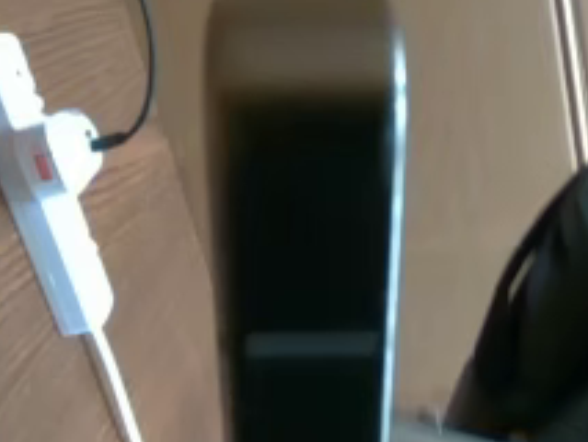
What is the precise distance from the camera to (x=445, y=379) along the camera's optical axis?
1075mm

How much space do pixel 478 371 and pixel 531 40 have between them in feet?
2.42

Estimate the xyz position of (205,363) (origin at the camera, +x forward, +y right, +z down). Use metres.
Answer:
(0.953, -0.093, 0.153)

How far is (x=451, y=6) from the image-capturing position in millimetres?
935

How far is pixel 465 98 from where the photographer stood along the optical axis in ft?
3.16

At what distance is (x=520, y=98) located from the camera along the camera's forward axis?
0.96 metres

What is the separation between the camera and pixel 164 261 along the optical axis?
899 millimetres

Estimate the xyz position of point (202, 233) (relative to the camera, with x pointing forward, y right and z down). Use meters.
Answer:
(1.063, -0.106, 0.017)

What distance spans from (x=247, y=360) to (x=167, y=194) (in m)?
0.92

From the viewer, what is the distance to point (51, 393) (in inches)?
23.46

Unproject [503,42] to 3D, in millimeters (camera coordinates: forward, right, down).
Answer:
(940, 217, -182)

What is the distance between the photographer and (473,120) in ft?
3.18

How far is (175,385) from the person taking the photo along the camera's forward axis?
839mm

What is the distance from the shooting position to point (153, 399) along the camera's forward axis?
0.78 metres
